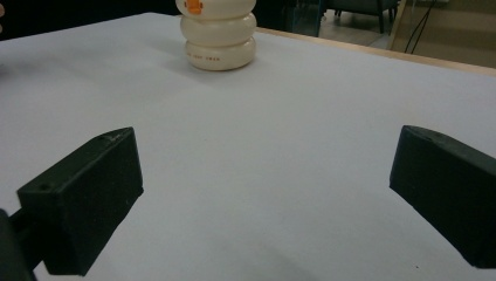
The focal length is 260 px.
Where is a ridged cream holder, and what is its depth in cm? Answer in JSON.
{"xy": [218, 35], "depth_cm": 31.3}
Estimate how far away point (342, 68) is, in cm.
34.6
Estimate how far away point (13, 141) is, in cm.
23.2
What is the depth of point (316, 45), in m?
0.43
